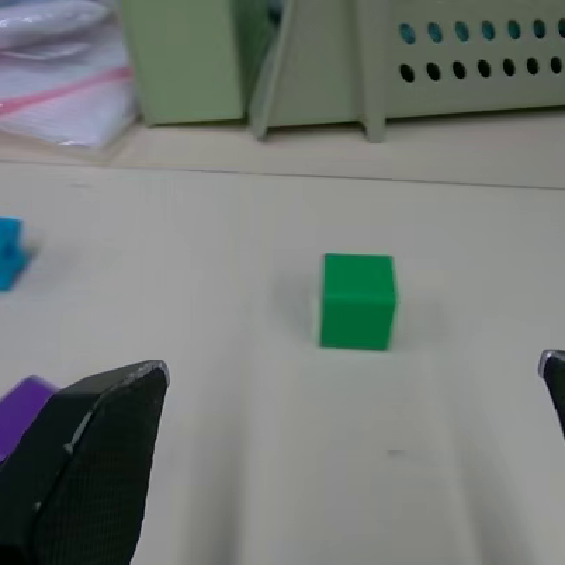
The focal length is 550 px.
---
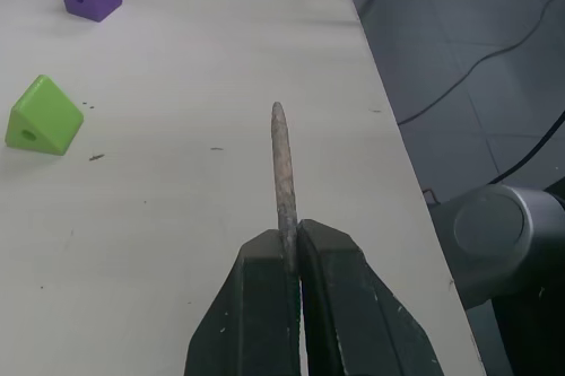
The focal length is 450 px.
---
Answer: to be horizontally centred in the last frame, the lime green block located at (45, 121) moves right.
